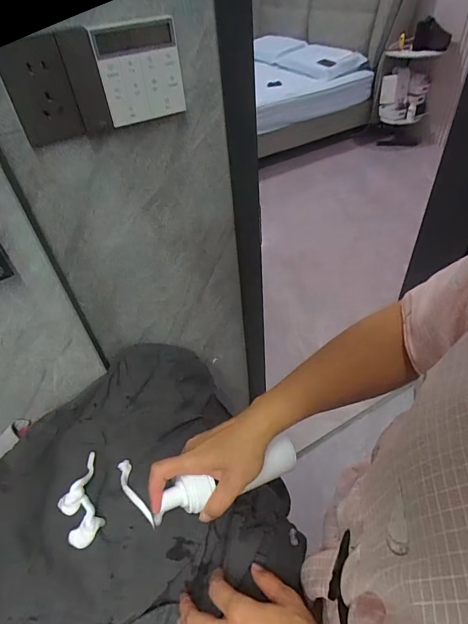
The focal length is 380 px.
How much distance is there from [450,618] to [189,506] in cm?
27.2

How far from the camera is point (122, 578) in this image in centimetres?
38.6

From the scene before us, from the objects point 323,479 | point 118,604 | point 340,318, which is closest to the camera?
point 118,604

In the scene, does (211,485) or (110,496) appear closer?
(211,485)

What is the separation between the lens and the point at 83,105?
0.380m

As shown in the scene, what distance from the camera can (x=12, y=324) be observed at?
1.297 feet

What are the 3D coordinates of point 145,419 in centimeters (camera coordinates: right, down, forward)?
(-12.0, 14.7, 51.5)

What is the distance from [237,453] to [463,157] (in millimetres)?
1154

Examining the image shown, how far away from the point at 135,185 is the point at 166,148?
0.192 feet

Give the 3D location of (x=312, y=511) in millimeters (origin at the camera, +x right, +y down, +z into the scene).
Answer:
(251, 642, 1213)

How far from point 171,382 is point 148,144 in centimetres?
31.7

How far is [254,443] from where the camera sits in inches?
14.96

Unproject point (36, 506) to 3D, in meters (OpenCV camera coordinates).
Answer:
(-0.209, 0.205, 0.399)

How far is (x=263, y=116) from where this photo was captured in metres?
2.432

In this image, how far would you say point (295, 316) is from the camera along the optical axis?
1764 millimetres

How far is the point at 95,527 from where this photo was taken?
0.402m

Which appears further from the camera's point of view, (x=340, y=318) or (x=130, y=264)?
(x=340, y=318)

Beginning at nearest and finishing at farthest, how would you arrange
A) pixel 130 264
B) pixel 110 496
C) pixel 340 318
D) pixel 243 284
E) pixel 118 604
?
pixel 118 604 < pixel 110 496 < pixel 130 264 < pixel 243 284 < pixel 340 318

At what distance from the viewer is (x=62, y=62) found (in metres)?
0.350

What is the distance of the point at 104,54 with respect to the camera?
35.8cm

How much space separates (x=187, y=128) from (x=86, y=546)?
1.572 ft

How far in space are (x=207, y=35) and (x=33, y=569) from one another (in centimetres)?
56.7

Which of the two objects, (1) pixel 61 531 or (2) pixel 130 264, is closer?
(1) pixel 61 531
